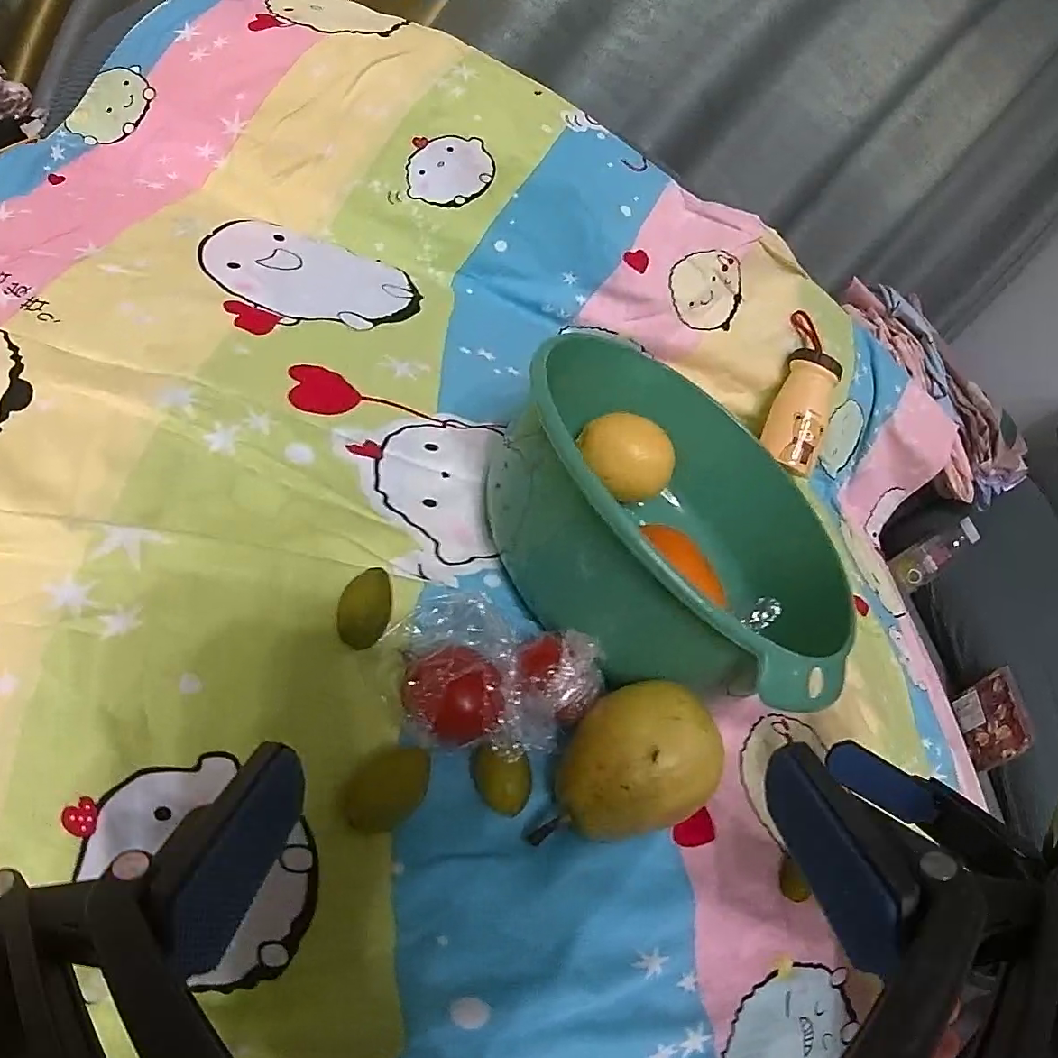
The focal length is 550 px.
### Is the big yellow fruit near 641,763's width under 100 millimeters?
yes

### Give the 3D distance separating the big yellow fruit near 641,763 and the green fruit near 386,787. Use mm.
80 millimeters

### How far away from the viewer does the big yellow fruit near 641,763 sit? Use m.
0.169 meters

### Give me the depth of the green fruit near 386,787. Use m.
0.150 meters

